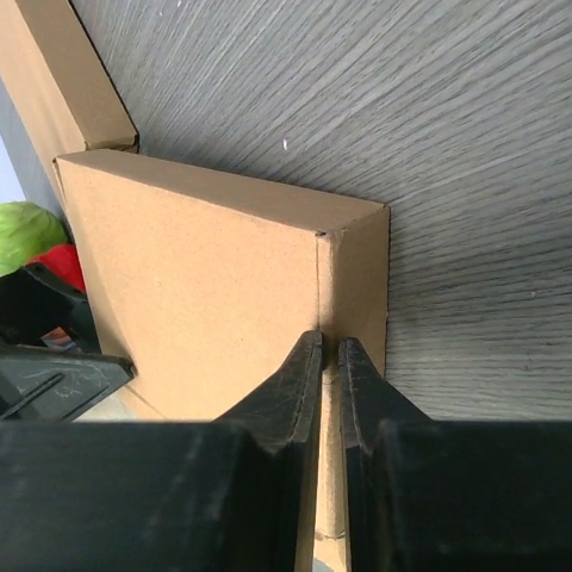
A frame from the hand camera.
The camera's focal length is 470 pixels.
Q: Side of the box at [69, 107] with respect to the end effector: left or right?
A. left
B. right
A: A.
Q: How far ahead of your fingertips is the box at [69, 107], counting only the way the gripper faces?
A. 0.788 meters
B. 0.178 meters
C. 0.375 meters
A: B.
